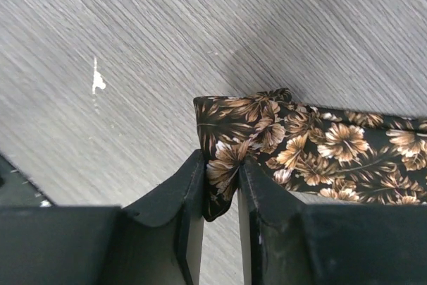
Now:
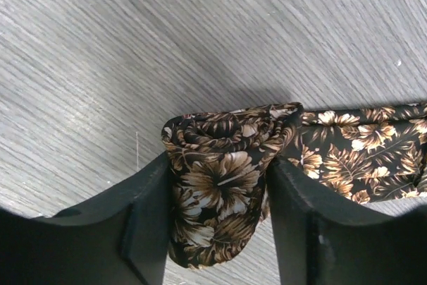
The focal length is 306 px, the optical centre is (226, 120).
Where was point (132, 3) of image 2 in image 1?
[342, 23]
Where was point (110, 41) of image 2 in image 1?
[319, 51]
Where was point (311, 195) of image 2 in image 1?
on the gripper
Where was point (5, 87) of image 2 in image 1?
[241, 80]
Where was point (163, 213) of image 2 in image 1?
on the gripper
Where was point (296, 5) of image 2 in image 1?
out of view
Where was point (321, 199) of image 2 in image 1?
on the gripper
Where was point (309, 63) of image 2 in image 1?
out of view
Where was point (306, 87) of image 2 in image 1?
out of view
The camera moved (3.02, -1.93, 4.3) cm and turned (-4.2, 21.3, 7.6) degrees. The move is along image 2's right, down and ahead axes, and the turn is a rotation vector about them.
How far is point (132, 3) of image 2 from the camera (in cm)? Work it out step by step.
Same point in image 1: (342, 23)
Lens distortion: small
Without the rotation = (342, 23) rotated by (4.2, -21.3, -7.6) degrees = (210, -3)
Shift in x = 210 - 132 = 78 px
Pixels from centre = 210 - 226 = -16 px
Depth = (focal length * move right - pixels from centre * move ahead) / shift = (306 * 3.02 - (-16) * 4.3) / 78 = (924.12 - (-68.8)) / 78 = 992.92 / 78 = 12.7 cm
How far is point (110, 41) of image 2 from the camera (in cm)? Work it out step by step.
Same point in image 1: (319, 51)
Lens distortion: small
Without the rotation = (319, 51) rotated by (4.2, -21.3, -7.6) degrees = (192, 26)
Shift in x = 192 - 110 = 82 px
Pixels from centre = 192 - 226 = -34 px
Depth = (focal length * move right - pixels from centre * move ahead) / shift = (306 * 3.02 - (-34) * 4.3) / 82 = (924.12 - (-146.2)) / 82 = 1070.32 / 82 = 13.1 cm
